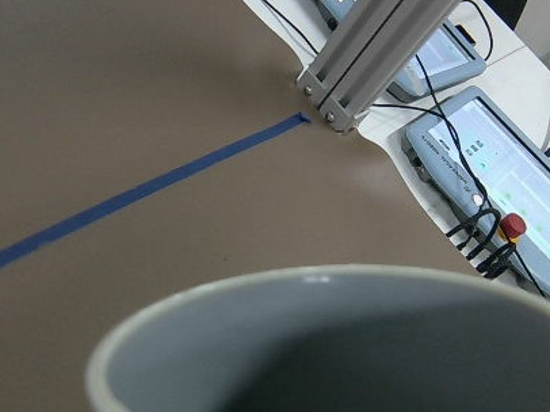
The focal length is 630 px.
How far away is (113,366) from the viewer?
0.114 meters

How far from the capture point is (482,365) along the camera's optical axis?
12.9cm

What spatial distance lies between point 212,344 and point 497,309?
0.198 ft

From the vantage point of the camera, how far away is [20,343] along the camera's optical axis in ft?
1.158

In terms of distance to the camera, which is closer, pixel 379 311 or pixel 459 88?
pixel 379 311

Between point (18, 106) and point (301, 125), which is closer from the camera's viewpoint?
point (18, 106)

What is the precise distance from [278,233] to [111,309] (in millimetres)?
148

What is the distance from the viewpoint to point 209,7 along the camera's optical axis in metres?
0.600

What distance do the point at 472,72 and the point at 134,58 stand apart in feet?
1.885

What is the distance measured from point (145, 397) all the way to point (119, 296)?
0.935 ft

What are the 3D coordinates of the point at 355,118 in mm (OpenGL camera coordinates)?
(73, 78, -565)

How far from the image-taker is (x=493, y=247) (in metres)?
0.725

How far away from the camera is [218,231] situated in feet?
1.511

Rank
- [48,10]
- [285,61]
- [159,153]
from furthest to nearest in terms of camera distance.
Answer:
[285,61] → [48,10] → [159,153]

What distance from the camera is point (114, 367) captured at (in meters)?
0.115

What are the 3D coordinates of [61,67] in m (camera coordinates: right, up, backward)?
(-0.160, 0.104, -0.480)

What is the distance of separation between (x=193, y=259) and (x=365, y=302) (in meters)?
0.308

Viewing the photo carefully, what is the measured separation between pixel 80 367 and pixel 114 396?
0.282 metres

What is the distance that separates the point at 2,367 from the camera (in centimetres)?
34.2

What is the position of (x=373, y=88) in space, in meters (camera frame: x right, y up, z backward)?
(0.084, 0.100, -0.539)

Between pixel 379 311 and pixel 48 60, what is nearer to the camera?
pixel 379 311

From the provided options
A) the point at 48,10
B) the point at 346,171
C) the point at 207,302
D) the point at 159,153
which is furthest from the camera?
the point at 346,171

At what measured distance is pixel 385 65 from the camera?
521mm
